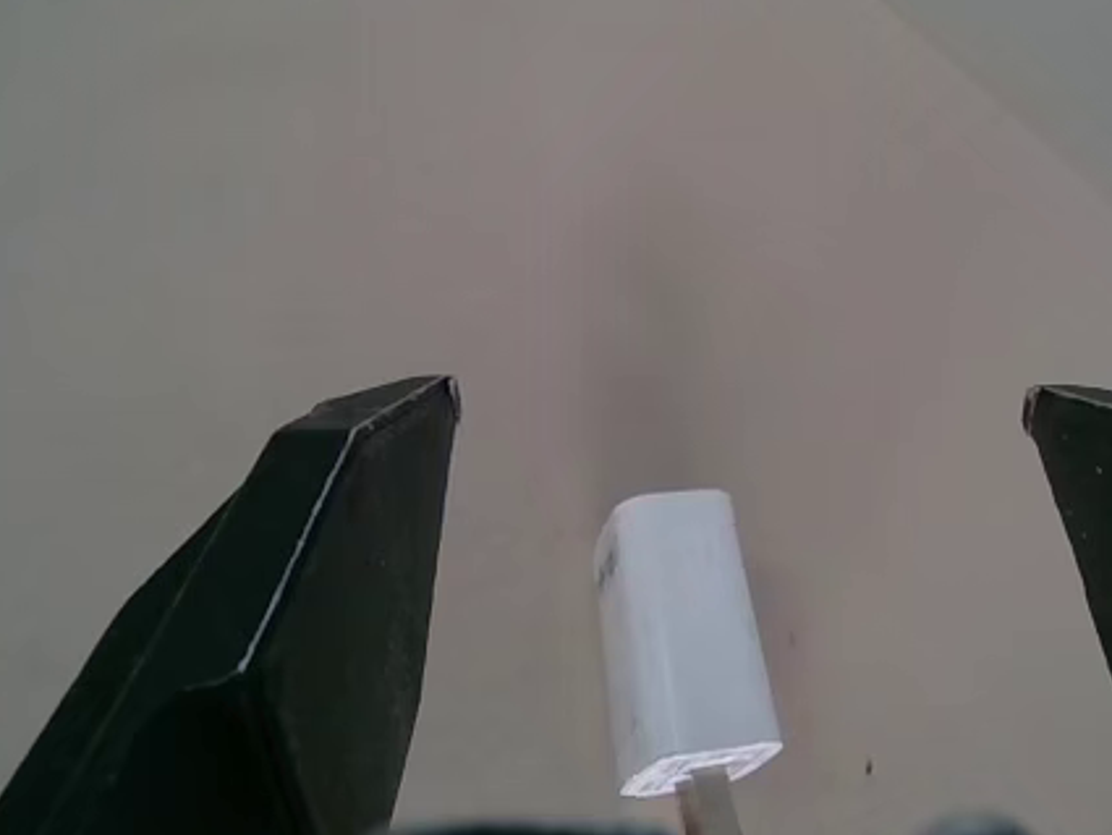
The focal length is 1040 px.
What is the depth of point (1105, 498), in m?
0.088
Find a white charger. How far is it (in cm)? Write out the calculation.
Location: (684, 676)
Edge pixels: (604, 692), (768, 670)
Apparent span = sqrt((768 - 604)**2 + (692 - 670)**2) = 165 px
Real span ~ 3.0 cm
Distance from the camera = focal length * real span / apparent span = 1040 * 3.0 / 165 = 18.9 cm
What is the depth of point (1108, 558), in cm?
8.8
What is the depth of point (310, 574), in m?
0.064
